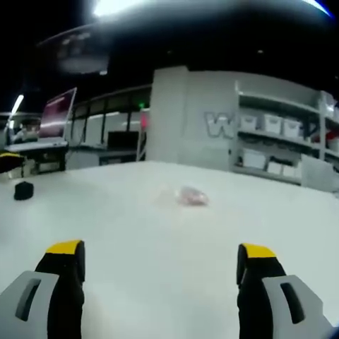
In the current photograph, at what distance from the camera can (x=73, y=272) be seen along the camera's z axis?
0.055m

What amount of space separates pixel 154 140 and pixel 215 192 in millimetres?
1961

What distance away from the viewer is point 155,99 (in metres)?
2.194

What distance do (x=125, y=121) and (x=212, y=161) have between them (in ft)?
6.416

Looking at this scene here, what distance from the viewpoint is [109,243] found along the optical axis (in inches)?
5.76

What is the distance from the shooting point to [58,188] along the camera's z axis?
0.954 feet

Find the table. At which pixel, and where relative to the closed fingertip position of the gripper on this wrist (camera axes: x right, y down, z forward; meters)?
(155, 268), offset (-0.011, 0.035, -0.008)

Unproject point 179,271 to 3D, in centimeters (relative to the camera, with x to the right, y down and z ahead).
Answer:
(1.2, 9.6, 11.6)

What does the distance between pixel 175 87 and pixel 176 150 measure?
1.013 m

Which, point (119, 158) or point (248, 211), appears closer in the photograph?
point (248, 211)

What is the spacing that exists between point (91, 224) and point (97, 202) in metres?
0.088

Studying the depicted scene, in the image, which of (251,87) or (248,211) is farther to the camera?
(251,87)

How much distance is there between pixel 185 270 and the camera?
0.117m

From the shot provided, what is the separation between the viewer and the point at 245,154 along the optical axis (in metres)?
1.533

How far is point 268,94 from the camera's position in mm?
1664

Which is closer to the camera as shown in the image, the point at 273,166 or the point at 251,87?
the point at 273,166

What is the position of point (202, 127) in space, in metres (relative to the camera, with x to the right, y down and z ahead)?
(0.473, -0.596, 2.022)

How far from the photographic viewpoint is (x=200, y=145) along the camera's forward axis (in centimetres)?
205.5
